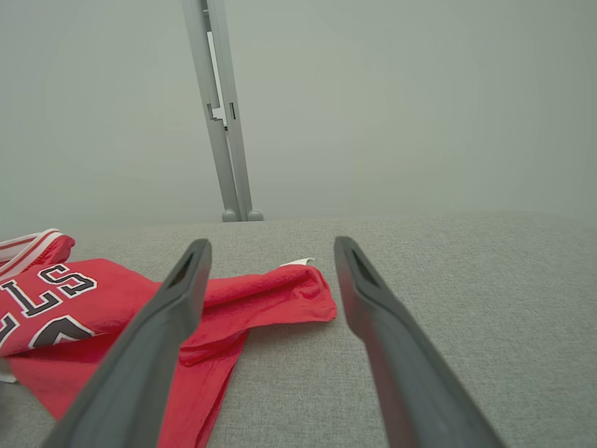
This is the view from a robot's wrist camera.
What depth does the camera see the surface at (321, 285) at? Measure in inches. 10.8in
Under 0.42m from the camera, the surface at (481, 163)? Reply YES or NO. NO
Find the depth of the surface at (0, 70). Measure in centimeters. 61.2cm
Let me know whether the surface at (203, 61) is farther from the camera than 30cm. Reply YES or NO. YES
